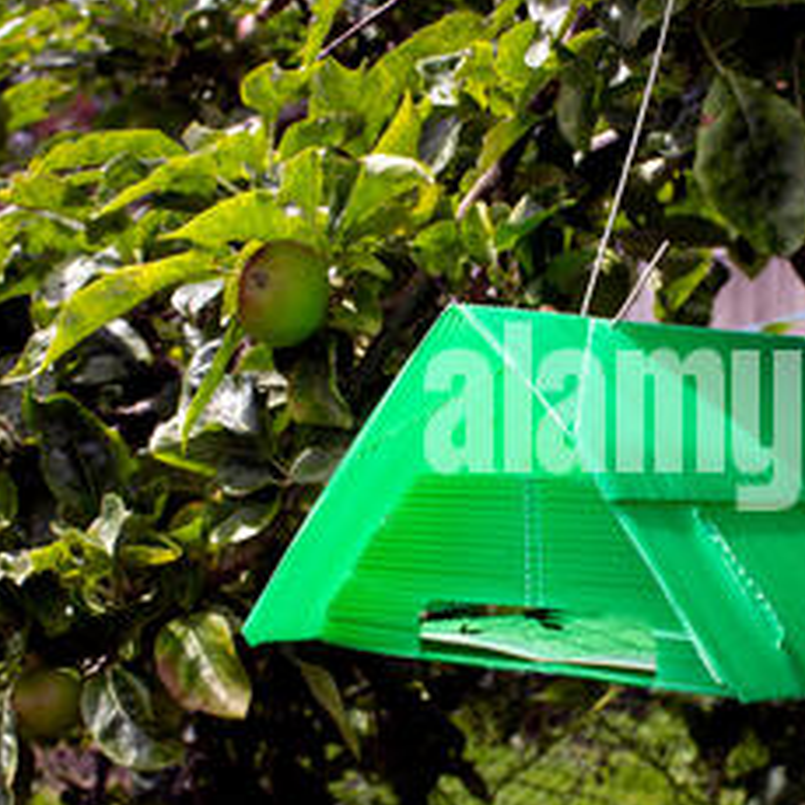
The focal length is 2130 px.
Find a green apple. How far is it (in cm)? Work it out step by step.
Location: (285, 292)
Edges: (271, 344), (295, 243)
Size in the image = sqrt((295 - 271)^2 + (344 - 243)^2) = 104 px
Real size: about 4.0 cm
Depth = focal length * real size / size in the image = 2130 * 4.0 / 104 = 81.9 cm
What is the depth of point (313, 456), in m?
0.829
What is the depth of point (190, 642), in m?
0.847
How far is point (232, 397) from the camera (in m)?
0.851
